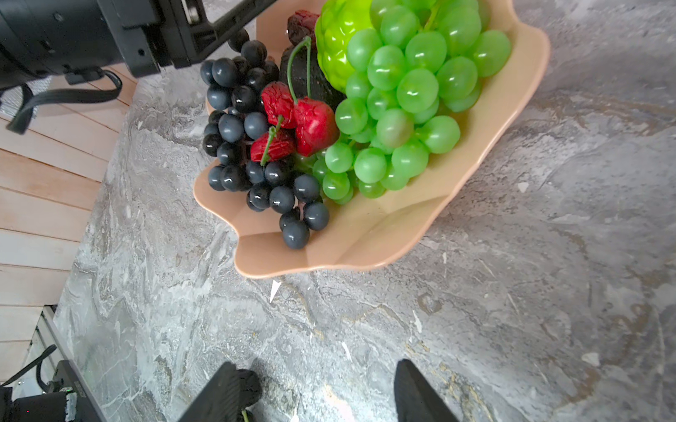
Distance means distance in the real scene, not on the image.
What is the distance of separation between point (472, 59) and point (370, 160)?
64 mm

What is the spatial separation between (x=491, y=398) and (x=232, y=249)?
24.2cm

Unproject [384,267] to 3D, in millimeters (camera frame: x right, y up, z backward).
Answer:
(32, -38, -202)

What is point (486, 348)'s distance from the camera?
0.161 meters

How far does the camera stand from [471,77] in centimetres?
13.7

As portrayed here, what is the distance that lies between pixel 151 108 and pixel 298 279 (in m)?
0.483

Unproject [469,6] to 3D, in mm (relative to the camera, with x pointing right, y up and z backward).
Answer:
(60, 89, -137)

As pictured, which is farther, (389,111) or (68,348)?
(68,348)

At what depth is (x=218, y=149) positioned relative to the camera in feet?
0.673

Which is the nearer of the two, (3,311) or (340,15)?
(340,15)

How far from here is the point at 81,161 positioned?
1.891 ft

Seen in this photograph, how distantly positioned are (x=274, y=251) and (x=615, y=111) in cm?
20.7

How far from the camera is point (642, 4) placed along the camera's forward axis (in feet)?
0.565

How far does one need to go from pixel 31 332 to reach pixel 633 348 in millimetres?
915

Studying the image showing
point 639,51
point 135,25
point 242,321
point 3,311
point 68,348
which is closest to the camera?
point 135,25

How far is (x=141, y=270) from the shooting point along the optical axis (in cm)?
37.1

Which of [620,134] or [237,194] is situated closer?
[620,134]

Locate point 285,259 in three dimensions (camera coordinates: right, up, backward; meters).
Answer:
(-0.035, -0.030, -0.178)

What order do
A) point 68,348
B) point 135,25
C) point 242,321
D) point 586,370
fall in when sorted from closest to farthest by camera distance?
1. point 135,25
2. point 586,370
3. point 242,321
4. point 68,348

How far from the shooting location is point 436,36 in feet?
0.435

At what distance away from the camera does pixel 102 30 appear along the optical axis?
132mm

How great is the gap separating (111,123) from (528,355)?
0.828 metres

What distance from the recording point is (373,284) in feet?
0.665
